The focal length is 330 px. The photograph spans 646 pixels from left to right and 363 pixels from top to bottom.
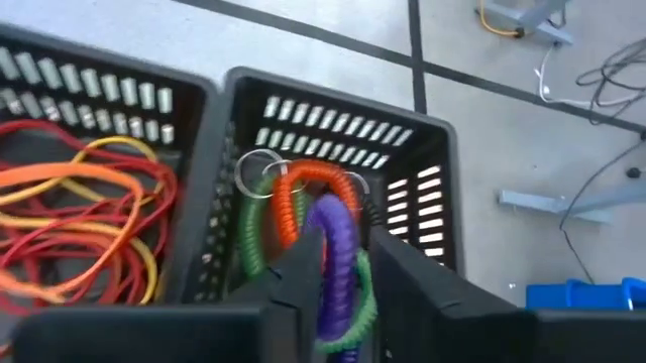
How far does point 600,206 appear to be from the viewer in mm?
1697

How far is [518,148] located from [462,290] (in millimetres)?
1929

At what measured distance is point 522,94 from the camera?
1.852m

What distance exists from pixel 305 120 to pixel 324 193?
0.132 feet

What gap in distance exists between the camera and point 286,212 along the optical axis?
15.1 centimetres

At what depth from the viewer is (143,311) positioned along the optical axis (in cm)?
3.4

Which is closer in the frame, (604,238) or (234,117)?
(234,117)

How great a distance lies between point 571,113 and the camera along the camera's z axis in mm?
1957

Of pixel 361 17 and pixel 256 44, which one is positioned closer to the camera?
pixel 256 44

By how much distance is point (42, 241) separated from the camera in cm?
13.0

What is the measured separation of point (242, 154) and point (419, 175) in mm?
93

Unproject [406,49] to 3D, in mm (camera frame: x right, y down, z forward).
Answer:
(437, -676, 1647)

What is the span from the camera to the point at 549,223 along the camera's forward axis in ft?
5.294

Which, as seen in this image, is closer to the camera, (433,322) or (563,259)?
(433,322)

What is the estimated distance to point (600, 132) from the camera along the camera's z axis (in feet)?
6.546

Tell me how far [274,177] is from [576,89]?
8.454ft

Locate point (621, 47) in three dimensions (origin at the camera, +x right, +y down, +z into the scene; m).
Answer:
(2.253, -1.012, 2.418)
